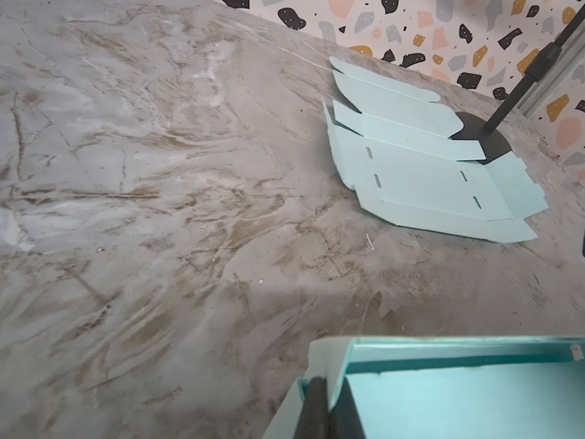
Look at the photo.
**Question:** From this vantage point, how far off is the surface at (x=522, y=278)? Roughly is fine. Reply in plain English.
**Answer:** 320 mm from the camera.

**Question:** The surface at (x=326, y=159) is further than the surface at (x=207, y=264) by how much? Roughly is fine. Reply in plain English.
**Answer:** The gap is 111 mm.

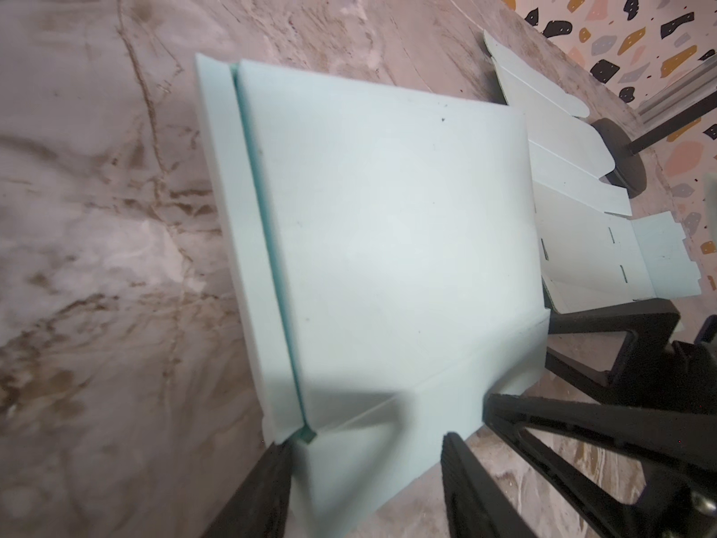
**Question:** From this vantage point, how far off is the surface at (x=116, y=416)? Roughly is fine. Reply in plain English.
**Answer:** 103 mm from the camera.

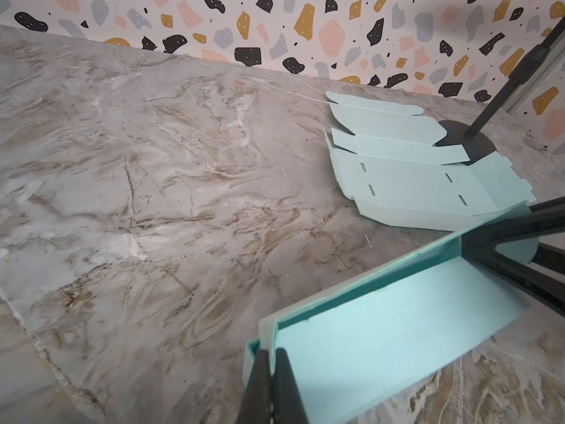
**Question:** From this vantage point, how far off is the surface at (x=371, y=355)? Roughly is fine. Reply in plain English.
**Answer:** 106 mm from the camera.

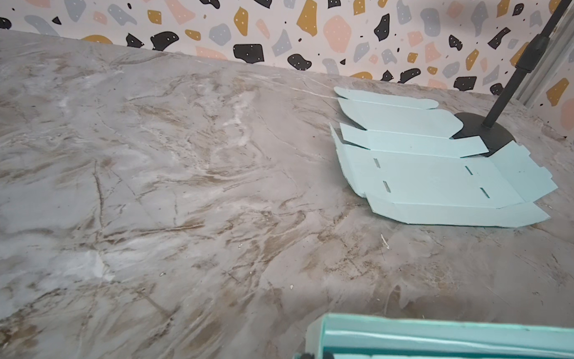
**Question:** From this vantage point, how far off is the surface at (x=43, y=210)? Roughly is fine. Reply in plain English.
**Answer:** 263 mm from the camera.

